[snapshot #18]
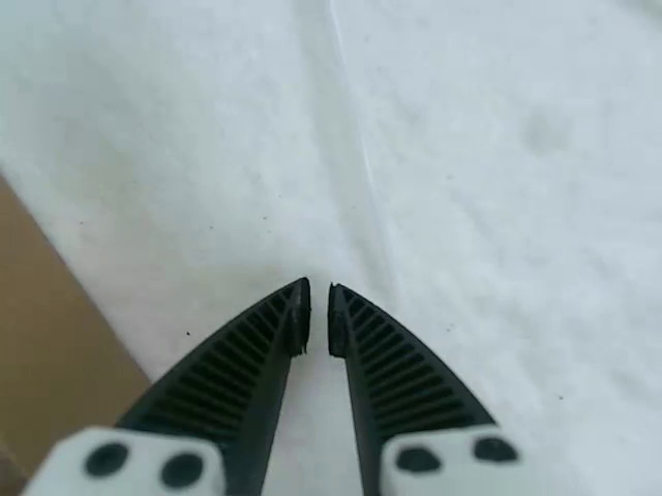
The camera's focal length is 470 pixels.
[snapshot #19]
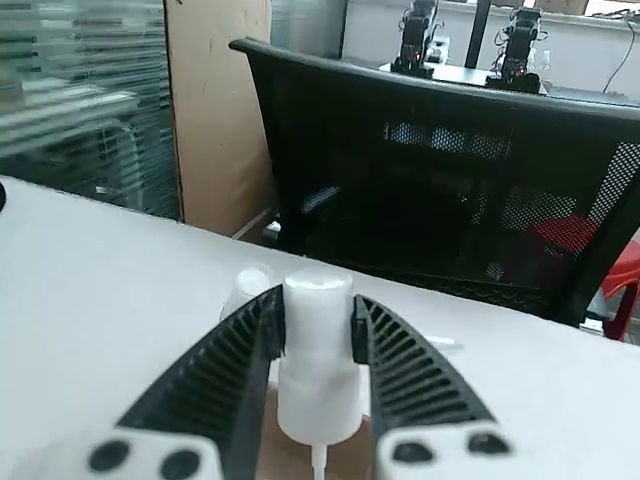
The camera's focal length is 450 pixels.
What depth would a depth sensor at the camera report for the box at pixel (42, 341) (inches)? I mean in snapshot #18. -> 4.9 inches
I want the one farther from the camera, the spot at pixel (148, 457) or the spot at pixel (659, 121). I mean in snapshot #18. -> The spot at pixel (659, 121)
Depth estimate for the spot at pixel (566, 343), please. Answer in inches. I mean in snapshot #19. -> 15.9 inches
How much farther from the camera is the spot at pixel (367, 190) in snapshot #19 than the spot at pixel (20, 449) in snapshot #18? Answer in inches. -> 18.7 inches
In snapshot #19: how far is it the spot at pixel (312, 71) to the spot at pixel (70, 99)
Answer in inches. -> 21.6 inches
